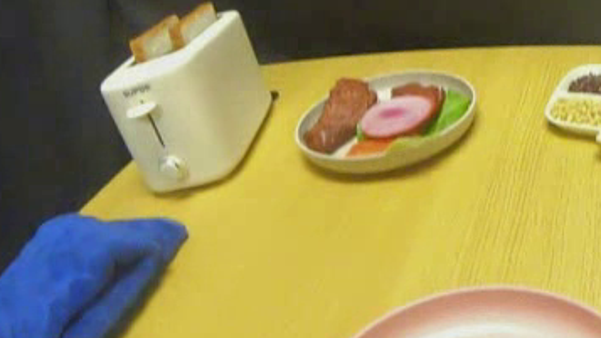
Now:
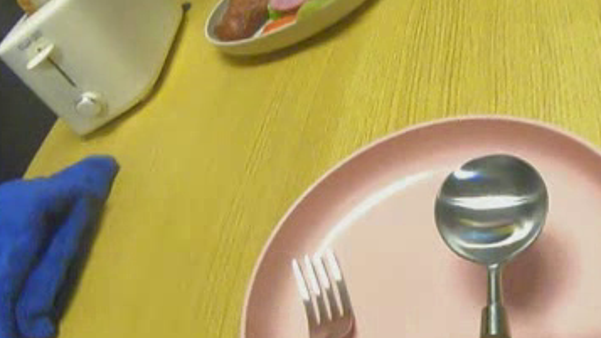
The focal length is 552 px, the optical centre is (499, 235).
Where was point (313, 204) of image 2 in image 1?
[382, 331]
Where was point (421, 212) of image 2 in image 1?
out of view
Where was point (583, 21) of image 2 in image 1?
out of view
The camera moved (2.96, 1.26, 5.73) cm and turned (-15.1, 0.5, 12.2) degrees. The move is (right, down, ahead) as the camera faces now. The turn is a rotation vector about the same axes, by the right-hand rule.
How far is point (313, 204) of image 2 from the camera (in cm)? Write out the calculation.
Same point in image 1: (382, 331)
Lens distortion: too large to triangulate
Depth ≈ 27.9 cm
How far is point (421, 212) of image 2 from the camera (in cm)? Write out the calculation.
Same point in image 1: out of view, so can't triangulate
Depth ≈ 28.1 cm
